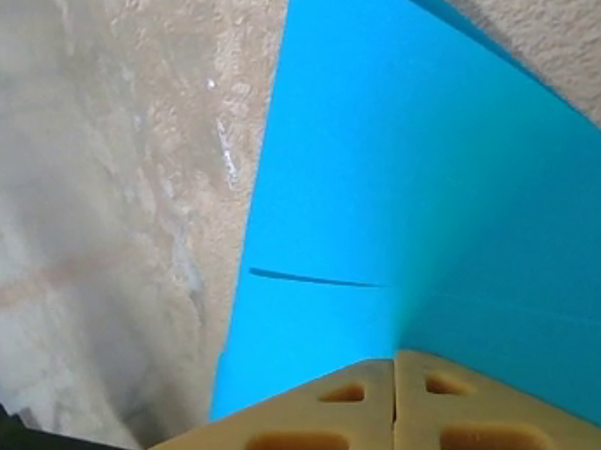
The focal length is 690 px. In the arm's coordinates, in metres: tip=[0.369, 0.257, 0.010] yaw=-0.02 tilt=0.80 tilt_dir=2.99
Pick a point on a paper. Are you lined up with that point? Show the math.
Paper: pixel (417, 177)
Where the gripper would land, going straight down: (407, 381)
Gap right in the picture ≈ 0.003 m
Gap up in the picture ≈ 0.032 m
Picture right, in the arm's axes = (cos(yaw), sin(yaw)) = (cos(-0.02), sin(-0.02)) = (1.000, -0.020)
Picture up, in the arm's axes = (-sin(yaw), cos(yaw)) = (0.020, 1.000)
Move = gap right × picture right + gap up × picture up = 0.003 × (1.000, -0.020) + 0.032 × (0.020, 1.000) = (0.004, 0.032) m
New position = tip + move = (0.369, 0.257) + (0.004, 0.032) = (0.373, 0.289) m
Distance to move = √(0.004² + 0.032²) = 0.032 m
Lined up (within 0.02 m)? 0.032 ≥ 0.02, so no
